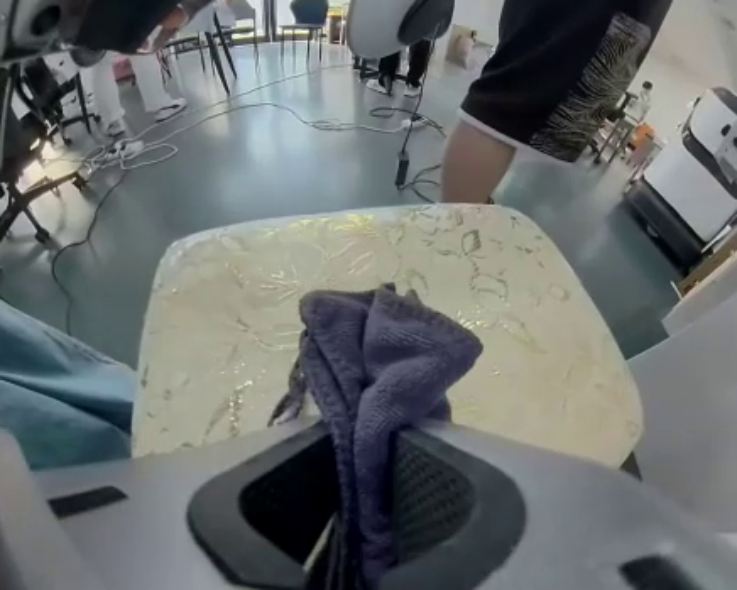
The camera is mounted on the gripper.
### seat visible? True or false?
True.

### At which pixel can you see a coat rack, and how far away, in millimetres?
No coat rack in this image.

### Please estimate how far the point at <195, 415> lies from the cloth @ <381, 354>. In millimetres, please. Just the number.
96

